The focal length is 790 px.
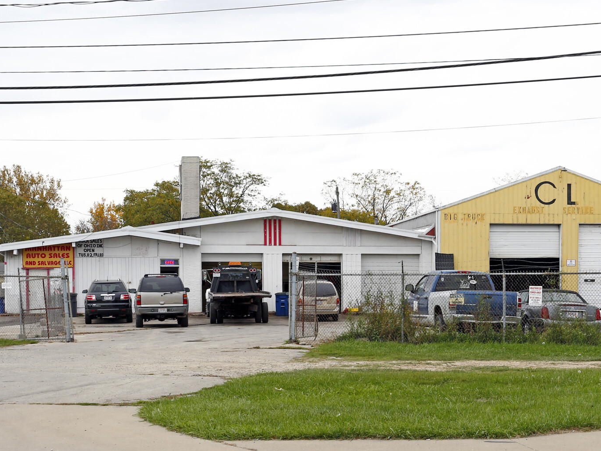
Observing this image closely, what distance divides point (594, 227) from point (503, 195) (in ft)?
15.8

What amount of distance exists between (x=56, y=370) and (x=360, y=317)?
7959 mm

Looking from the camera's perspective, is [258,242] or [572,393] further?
[258,242]

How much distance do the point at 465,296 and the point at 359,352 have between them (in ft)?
11.9

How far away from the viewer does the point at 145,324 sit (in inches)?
1172

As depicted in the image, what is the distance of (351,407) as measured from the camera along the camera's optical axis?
9677 millimetres

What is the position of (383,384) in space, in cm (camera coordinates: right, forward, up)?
(123, 1166, -236)

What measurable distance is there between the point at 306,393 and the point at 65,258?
1012 inches

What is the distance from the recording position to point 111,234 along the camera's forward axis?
34.1m

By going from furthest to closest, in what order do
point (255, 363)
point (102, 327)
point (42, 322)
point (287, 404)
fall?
1. point (102, 327)
2. point (42, 322)
3. point (255, 363)
4. point (287, 404)

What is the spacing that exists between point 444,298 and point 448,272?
51.5 inches

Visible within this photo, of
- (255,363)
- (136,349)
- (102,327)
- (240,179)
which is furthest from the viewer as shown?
(240,179)

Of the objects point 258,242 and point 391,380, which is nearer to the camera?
point 391,380

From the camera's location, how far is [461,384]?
11.5 m

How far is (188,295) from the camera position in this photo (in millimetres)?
34741

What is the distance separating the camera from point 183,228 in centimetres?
3512

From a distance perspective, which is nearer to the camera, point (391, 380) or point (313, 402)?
point (313, 402)

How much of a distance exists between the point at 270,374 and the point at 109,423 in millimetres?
4063

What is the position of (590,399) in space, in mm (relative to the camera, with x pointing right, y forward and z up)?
(3696, 9895, -2222)

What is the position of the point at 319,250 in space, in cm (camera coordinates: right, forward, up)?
(87, 3555, -111)

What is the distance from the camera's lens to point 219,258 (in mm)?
35539

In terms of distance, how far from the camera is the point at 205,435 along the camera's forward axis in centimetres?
848

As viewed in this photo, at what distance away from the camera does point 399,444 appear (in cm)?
788
